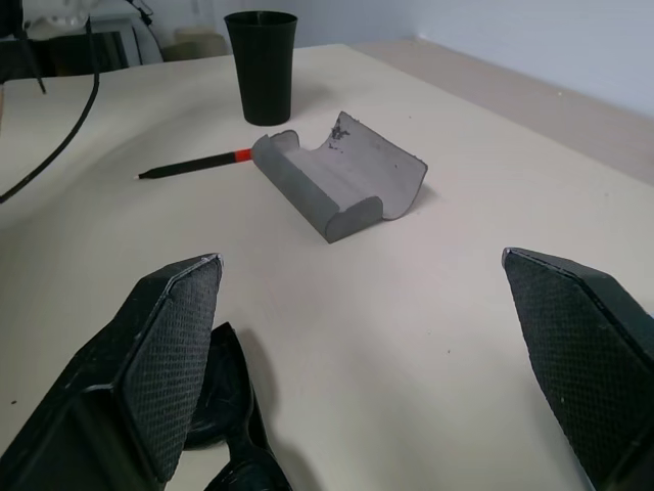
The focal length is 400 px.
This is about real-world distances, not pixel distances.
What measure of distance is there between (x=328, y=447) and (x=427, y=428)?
52 mm

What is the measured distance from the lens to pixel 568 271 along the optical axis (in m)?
0.077

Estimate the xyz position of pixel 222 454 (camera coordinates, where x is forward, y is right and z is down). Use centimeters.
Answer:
(20.0, -5.1, 10.5)

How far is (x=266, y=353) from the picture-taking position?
244mm

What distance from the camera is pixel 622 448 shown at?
6.1 cm

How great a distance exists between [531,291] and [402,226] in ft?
0.858

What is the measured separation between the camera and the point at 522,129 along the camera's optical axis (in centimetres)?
52.0

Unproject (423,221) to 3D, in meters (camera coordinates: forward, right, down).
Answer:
(0.352, 0.087, -0.021)

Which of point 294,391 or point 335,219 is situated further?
point 335,219

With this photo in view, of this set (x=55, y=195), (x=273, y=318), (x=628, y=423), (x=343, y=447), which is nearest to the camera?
(x=628, y=423)

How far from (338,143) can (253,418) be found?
1.031 feet

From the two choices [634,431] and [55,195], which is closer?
[634,431]

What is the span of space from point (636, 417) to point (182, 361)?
2.93 inches

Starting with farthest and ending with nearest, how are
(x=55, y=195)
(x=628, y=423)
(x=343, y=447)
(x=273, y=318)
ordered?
(x=55, y=195) → (x=273, y=318) → (x=343, y=447) → (x=628, y=423)

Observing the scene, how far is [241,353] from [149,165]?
283mm

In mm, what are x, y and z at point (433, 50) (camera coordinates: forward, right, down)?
(829, 227, -402)

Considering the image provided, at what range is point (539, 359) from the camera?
0.084 metres

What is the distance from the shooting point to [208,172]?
409 mm

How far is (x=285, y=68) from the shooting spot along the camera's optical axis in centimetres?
47.0

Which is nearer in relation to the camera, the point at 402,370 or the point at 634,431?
the point at 634,431

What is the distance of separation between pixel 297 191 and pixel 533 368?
282 millimetres

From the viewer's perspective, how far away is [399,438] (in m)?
0.204

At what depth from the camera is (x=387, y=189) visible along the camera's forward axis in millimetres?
381
